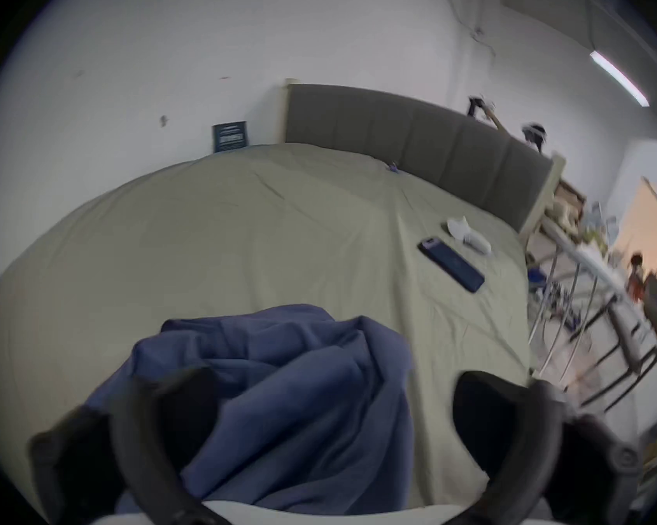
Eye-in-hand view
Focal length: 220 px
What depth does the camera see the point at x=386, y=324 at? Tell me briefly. It's about 0.25 meters away.
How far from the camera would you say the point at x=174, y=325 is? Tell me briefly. About 0.17 meters from the camera.
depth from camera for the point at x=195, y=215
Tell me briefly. The depth is 0.37 meters.
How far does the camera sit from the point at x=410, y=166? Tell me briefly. Depth: 0.71 meters.
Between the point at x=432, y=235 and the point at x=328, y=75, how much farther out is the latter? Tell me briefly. By about 0.64 meters.
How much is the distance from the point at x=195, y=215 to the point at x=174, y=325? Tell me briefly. Best guess: 0.27 meters.
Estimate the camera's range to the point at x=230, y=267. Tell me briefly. 0.28 meters.
